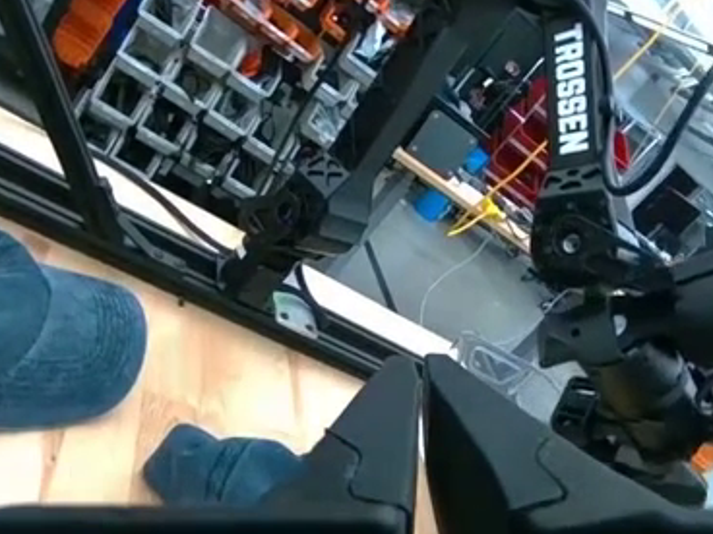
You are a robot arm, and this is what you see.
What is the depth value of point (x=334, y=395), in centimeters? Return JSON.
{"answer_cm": 61.3}

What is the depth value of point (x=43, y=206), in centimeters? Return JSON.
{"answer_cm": 51.1}

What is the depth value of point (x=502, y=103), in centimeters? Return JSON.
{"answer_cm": 475.2}

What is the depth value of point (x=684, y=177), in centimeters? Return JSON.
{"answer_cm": 510.0}

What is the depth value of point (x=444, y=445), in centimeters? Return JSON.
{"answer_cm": 8.5}

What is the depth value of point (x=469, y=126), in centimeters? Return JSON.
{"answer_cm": 231.2}

